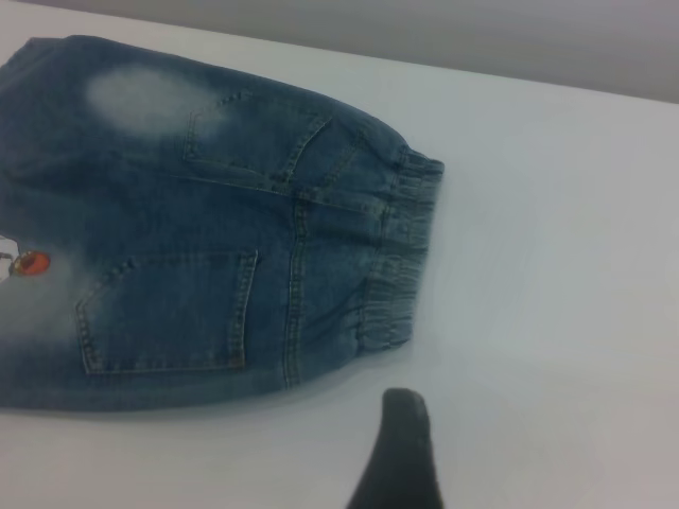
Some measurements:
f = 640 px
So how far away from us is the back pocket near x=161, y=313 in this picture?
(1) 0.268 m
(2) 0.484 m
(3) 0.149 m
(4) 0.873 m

2

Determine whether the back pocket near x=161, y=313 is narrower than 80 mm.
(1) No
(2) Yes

1

